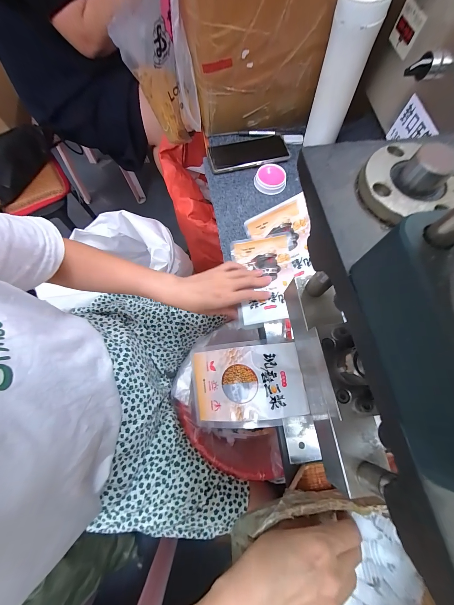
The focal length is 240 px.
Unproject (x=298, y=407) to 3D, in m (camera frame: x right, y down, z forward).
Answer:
(0.089, 0.132, 0.296)

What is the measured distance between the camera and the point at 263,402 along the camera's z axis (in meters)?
0.297

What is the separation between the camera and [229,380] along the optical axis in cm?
31.3

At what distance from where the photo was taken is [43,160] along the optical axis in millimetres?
753

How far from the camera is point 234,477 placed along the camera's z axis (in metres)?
0.475

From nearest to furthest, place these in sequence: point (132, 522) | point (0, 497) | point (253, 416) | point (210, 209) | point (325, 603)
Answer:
1. point (0, 497)
2. point (325, 603)
3. point (253, 416)
4. point (132, 522)
5. point (210, 209)

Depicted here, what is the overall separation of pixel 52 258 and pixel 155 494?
43.3 centimetres

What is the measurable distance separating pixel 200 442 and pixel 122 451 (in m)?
0.188

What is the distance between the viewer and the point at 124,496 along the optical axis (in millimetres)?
405

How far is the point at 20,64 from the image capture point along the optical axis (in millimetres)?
669

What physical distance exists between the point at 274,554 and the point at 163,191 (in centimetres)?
154.0

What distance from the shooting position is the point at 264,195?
0.459m

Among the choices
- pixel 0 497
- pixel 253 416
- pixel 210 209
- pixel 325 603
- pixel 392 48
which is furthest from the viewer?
pixel 210 209

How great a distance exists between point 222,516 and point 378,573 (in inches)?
11.17

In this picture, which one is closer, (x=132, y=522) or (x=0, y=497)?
(x=0, y=497)

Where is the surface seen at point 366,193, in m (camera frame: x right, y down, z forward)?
(0.070, -0.055, 0.122)

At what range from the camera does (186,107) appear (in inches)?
18.82

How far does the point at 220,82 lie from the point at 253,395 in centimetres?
51.7

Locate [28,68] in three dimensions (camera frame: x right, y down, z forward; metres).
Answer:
(-0.583, -0.683, 0.686)

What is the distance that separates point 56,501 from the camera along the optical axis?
20.5 centimetres

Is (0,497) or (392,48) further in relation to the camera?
(392,48)

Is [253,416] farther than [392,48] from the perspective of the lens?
No

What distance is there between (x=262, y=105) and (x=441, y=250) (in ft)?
1.723
